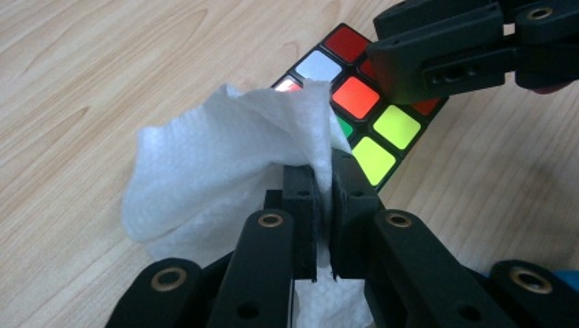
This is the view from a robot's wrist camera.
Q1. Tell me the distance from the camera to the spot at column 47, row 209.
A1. 147 mm.

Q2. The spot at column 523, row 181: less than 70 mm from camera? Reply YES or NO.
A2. NO.

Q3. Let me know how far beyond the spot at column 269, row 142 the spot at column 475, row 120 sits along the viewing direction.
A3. 97 mm.

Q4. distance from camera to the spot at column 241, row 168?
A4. 87 mm.

